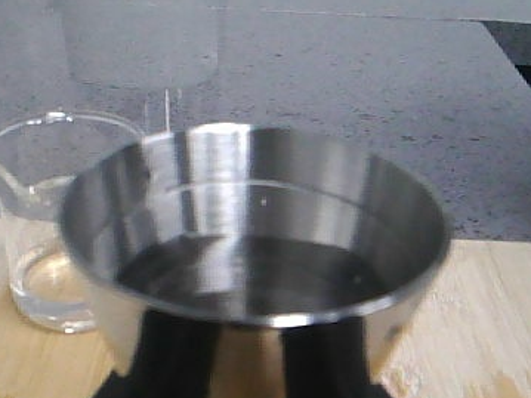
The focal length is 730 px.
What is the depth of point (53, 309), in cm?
24.7
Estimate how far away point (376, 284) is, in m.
0.104
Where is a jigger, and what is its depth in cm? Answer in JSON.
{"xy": [258, 261], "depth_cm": 11.4}
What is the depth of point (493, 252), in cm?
29.2
